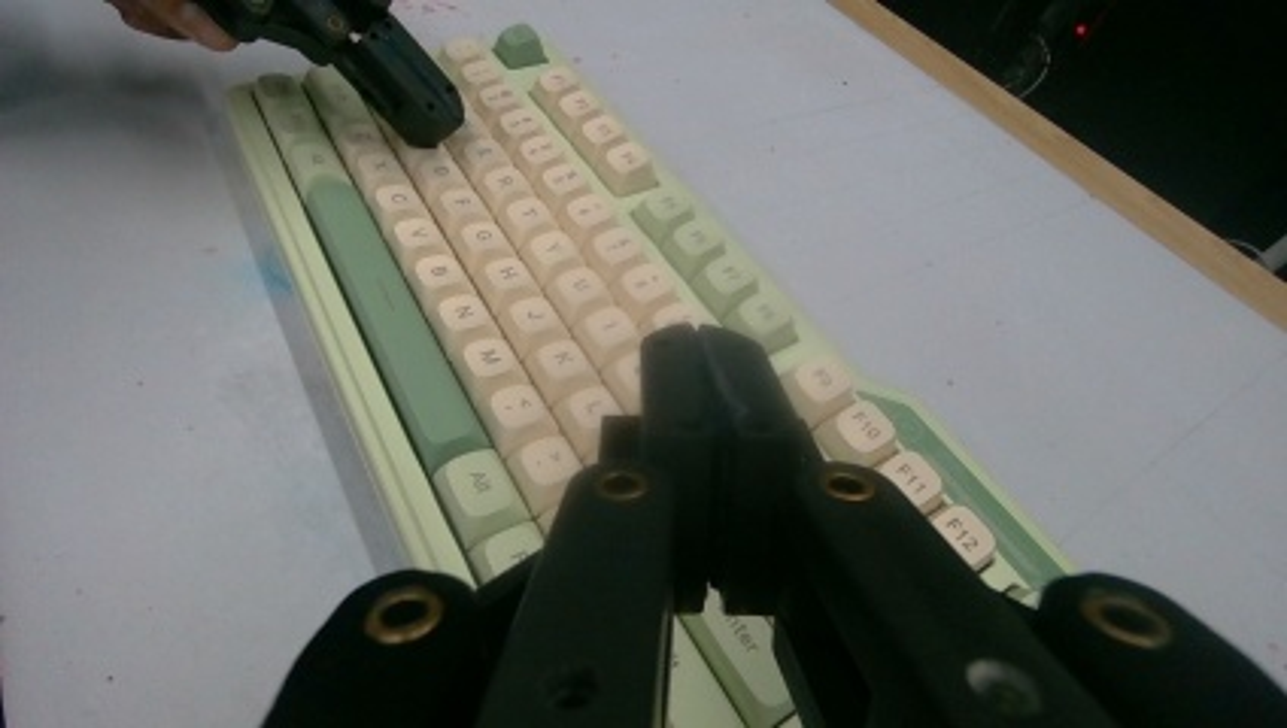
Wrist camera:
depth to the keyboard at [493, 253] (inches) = 8.6
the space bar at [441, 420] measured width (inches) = 0.6
